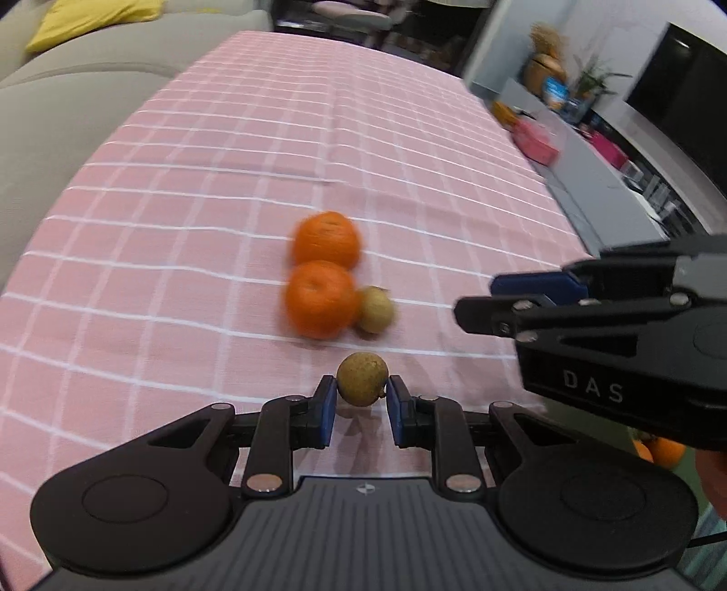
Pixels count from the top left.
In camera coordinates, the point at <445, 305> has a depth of 9.5 in.
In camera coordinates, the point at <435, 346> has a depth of 8.6 in.
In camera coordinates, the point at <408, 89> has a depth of 21.4 in.
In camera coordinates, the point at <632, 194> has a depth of 45.8 in.
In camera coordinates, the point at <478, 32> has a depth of 80.0 in.
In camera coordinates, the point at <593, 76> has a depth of 56.9 in.
